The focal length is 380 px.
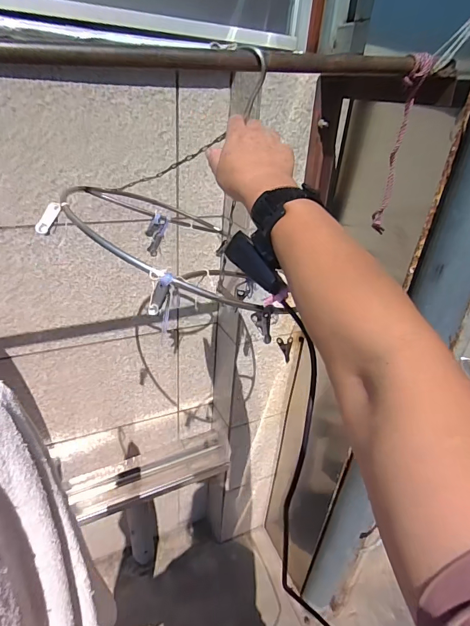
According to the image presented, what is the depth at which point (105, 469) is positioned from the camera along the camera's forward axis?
118.5 cm

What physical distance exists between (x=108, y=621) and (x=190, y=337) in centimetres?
63.7

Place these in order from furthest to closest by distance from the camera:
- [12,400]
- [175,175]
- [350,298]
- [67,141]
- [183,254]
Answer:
[183,254] > [175,175] > [67,141] > [12,400] > [350,298]

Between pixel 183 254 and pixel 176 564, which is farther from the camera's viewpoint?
pixel 176 564

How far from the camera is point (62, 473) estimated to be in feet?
3.67

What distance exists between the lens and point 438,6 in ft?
2.44

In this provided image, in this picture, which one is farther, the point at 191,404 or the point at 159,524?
the point at 159,524

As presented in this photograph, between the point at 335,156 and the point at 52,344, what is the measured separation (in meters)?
0.80

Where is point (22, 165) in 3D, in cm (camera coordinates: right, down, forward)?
(-40.5, -28.1, 72.3)

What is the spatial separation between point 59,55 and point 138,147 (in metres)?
0.43

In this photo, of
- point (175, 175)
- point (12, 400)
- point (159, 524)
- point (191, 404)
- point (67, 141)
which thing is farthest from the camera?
point (159, 524)

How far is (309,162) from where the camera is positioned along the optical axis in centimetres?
83.6

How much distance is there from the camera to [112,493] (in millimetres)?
1185

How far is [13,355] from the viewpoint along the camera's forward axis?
0.89m

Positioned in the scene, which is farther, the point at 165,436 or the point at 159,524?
the point at 159,524

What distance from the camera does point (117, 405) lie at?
109.8 cm

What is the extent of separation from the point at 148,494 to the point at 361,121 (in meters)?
1.09

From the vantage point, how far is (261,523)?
5.062ft

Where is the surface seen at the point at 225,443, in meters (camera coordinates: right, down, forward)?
(-0.030, 0.418, 1.211)

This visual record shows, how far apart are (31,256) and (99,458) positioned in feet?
2.20

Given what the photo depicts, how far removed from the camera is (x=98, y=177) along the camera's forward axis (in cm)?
78.1

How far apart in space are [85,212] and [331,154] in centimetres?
54.1

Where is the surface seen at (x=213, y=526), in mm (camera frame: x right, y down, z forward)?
(-86, 866, 1536)
